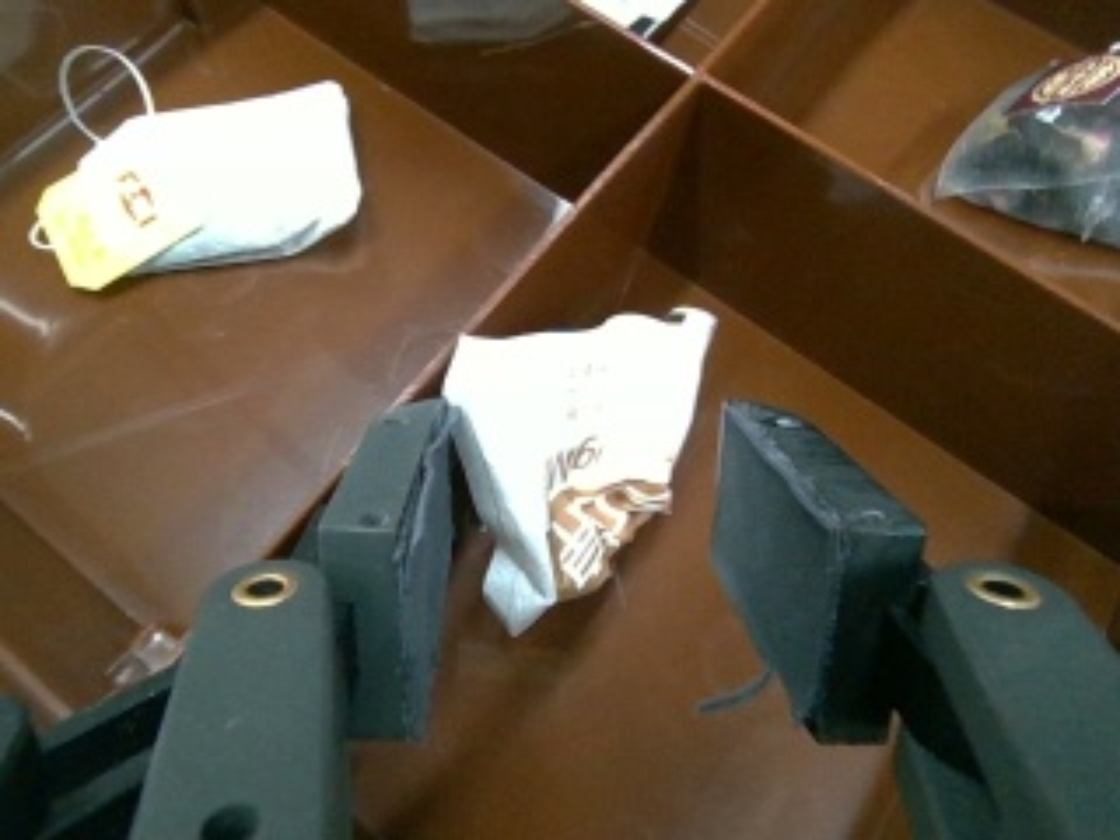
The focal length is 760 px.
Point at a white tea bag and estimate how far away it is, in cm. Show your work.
Location: (239, 176)
Edges: (79, 165), (359, 209)
Apparent span = sqrt((359 - 79)**2 + (209 - 165)**2) = 283 px
Actual span ~ 6.1 cm
Distance = focal length * actual span / apparent span = 760 * 6.1 / 283 = 16.4 cm
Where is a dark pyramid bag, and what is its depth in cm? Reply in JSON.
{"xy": [1114, 148], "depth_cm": 15.7}
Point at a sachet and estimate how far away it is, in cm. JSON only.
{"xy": [572, 463], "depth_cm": 10.3}
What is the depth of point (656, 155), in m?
0.128
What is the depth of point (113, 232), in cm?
15.5
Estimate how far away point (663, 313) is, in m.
0.162
